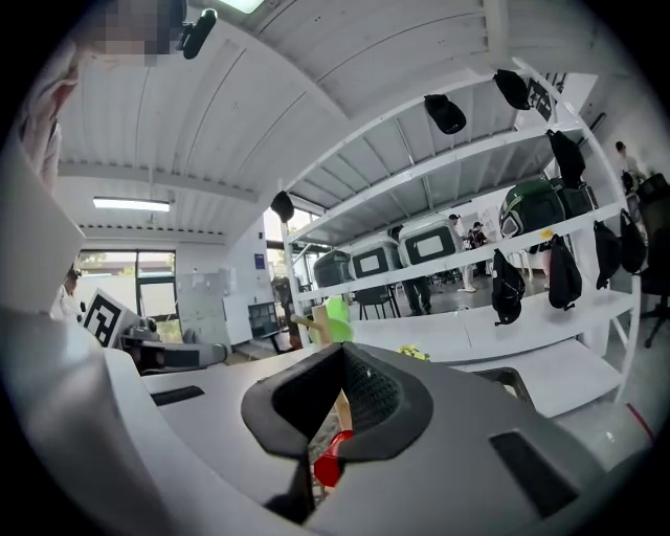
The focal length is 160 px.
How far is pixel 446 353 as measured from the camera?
1.800ft

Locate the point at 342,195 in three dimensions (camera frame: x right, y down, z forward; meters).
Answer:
(0.000, -0.688, 1.442)

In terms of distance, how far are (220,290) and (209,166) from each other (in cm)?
269.5

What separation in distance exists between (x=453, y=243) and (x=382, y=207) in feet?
1.61

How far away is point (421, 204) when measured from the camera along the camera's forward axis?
3.323 feet

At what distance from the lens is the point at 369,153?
3.126 feet

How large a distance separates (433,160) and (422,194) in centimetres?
31.7

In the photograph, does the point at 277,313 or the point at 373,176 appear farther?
the point at 277,313

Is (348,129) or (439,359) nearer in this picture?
(439,359)

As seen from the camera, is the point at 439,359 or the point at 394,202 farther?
the point at 394,202

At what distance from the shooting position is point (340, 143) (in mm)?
840

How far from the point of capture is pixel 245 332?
3.25 metres

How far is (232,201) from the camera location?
254.9 centimetres

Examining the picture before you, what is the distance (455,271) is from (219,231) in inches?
270.56

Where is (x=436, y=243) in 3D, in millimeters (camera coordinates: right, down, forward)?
(459, -116, 713)

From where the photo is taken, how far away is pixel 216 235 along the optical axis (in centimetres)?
336.3

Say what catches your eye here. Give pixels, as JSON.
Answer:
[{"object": "red cup", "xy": [329, 461]}]

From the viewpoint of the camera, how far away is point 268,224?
15.491 feet
